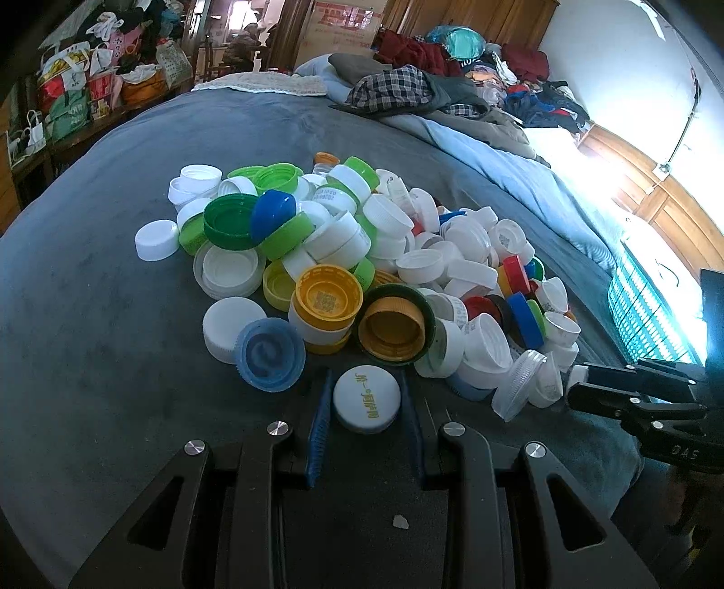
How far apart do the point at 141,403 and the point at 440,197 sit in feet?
1.206

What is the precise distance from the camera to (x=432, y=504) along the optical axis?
0.296ft

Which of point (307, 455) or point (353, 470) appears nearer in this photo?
point (307, 455)

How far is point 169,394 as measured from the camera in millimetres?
93

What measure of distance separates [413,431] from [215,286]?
0.360ft

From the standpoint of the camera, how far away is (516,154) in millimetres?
672

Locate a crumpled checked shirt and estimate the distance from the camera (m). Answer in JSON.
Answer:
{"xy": [389, 89], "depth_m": 0.563}

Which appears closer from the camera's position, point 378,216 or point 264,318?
point 264,318

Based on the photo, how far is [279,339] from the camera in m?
0.114

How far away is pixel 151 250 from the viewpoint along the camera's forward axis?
0.128 meters

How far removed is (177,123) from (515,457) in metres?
0.523

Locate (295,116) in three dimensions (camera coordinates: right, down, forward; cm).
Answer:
(-12.5, -35.0, 41.6)

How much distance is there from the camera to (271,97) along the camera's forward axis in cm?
53.0

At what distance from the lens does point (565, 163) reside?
0.976 m

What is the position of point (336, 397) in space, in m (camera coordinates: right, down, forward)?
(-0.010, 0.036, 0.105)

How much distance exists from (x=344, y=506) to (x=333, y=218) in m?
0.128

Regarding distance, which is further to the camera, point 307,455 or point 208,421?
point 208,421

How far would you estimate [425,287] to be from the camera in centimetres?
16.1

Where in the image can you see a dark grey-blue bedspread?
(91, 317)
